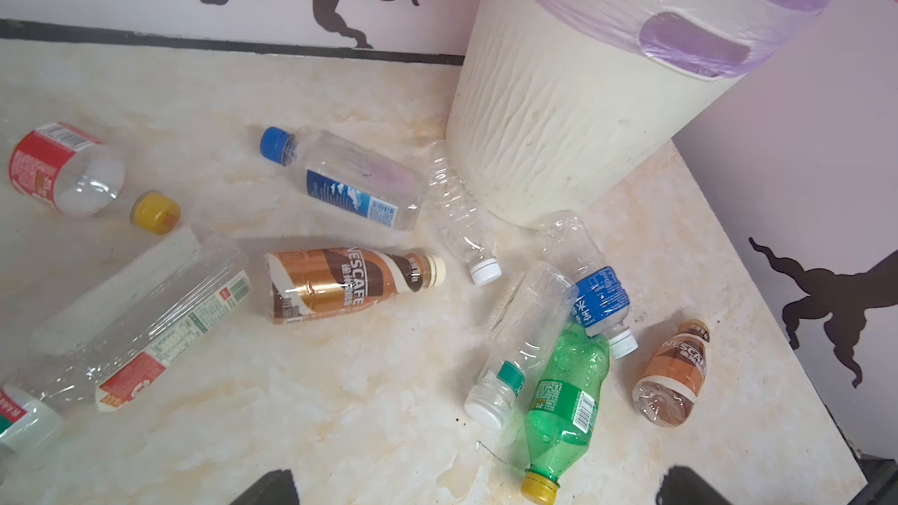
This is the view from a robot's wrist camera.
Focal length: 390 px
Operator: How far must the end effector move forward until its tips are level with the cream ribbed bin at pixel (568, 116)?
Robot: Close to 300 millimetres.
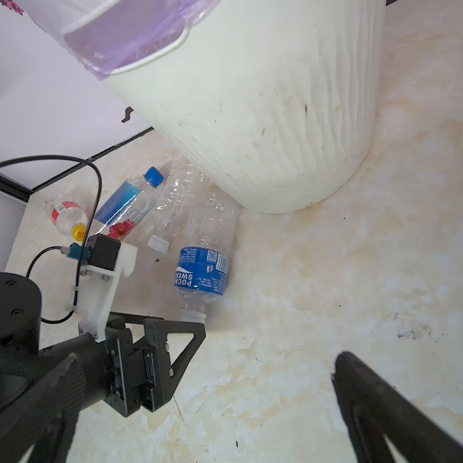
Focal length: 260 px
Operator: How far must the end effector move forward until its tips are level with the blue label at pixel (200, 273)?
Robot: Close to 184 millimetres.
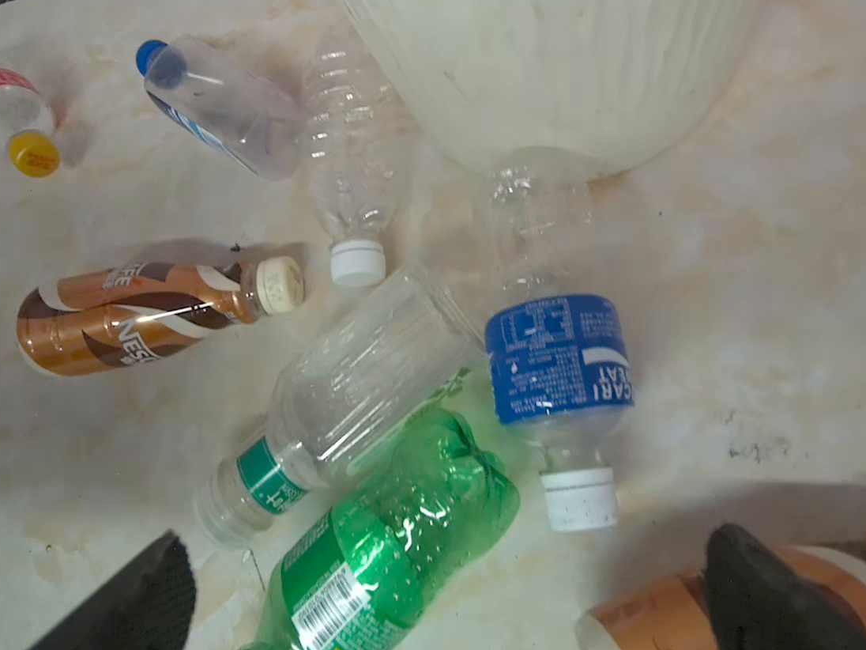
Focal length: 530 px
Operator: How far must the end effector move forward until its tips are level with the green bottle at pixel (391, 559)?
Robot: Close to 88 millimetres.
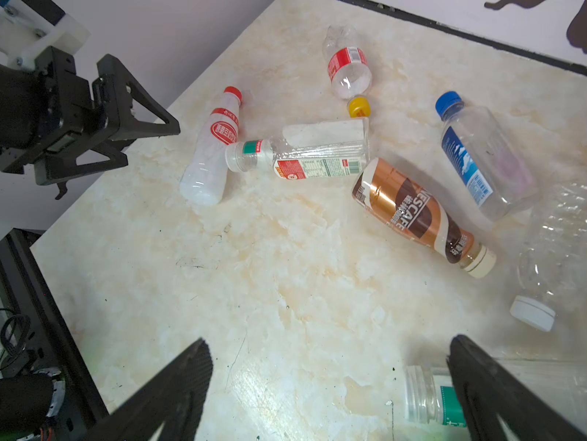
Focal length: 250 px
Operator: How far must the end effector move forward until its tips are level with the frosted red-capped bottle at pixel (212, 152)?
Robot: Close to 290 millimetres.
